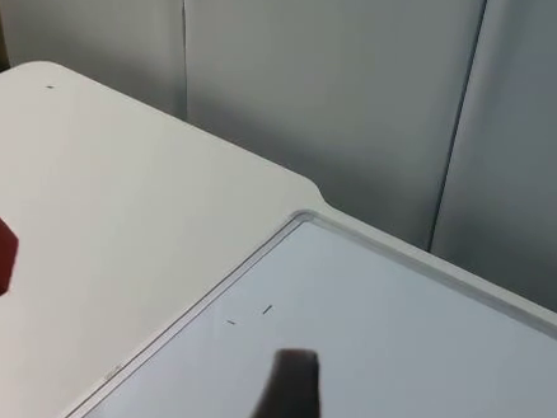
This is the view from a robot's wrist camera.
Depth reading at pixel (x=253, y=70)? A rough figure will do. 97 centimetres
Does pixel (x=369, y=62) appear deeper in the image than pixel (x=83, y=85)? no
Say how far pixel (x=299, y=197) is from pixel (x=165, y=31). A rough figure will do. 32 centimetres
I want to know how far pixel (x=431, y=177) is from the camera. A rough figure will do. 87 centimetres
